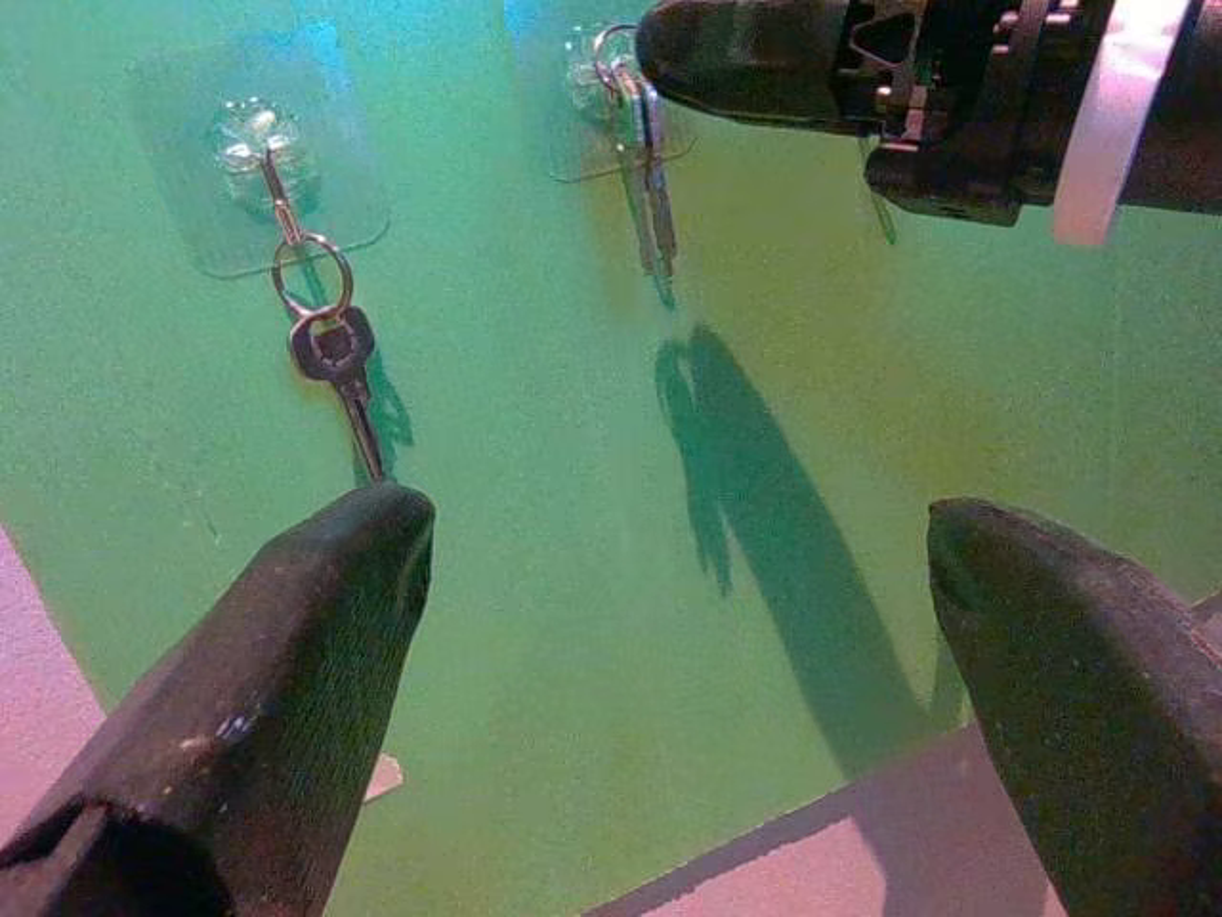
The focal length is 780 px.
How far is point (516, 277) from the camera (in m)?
0.230
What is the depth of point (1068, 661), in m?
0.074
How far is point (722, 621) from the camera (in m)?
0.296
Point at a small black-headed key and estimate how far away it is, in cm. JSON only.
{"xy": [333, 354], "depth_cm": 21.5}
